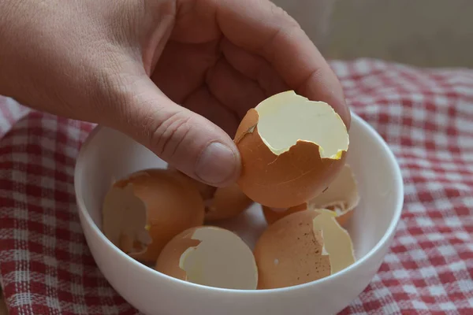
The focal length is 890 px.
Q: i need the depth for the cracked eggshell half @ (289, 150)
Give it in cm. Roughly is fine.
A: 35
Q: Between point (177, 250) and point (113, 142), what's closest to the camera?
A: point (177, 250)
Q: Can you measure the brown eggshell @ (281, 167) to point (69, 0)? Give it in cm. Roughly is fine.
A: 12
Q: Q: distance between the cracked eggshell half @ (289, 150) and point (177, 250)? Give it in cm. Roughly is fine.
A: 7
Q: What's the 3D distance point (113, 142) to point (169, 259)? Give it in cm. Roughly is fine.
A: 9
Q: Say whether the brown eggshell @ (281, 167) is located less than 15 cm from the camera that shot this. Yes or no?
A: No.
